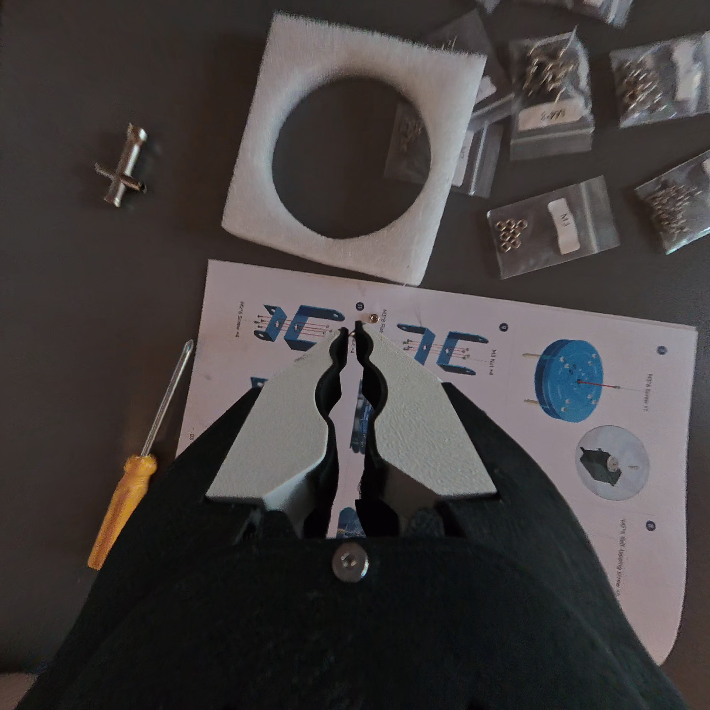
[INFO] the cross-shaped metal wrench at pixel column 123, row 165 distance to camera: 17 cm
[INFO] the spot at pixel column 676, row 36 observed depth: 16 cm
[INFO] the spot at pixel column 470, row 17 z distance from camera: 17 cm
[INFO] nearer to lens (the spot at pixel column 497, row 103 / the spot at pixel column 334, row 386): the spot at pixel column 334, row 386
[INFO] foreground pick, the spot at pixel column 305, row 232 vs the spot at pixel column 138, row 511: the spot at pixel column 138, row 511
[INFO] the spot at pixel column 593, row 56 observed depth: 17 cm
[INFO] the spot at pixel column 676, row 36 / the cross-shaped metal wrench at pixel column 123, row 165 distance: 32 cm
